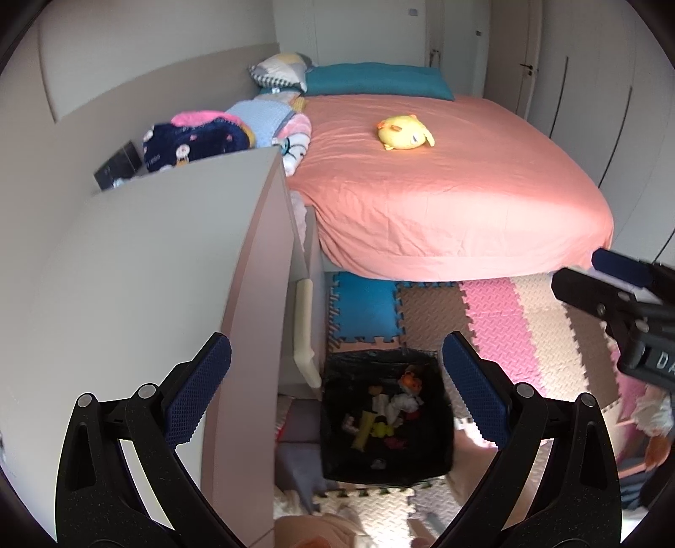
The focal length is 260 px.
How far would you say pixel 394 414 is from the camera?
715 millimetres

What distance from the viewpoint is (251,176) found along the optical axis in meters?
0.300

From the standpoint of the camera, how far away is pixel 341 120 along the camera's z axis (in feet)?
3.719

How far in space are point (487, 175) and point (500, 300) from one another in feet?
1.776

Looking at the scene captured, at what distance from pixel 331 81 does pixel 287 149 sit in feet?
3.611

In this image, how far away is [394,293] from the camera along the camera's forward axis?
1.055m

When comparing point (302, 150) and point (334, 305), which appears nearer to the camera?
point (302, 150)

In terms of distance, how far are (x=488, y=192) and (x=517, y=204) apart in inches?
4.94

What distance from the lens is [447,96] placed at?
1.473 metres

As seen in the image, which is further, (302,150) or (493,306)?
(493,306)

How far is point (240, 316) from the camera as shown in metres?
0.209

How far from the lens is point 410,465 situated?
1.900 ft

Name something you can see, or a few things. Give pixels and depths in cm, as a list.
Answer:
- white dresser (148,274): 20.7 cm
- black bag (386,426): 69.3 cm
- yellow strip (365,430): 69.1 cm

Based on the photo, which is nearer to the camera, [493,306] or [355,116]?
[493,306]

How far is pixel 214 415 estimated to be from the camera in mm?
139

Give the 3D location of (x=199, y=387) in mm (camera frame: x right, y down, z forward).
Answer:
(-49, 42, 76)

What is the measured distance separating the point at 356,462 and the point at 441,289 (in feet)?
2.456

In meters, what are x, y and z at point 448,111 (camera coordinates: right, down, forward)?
(0.669, -0.960, 1.270)
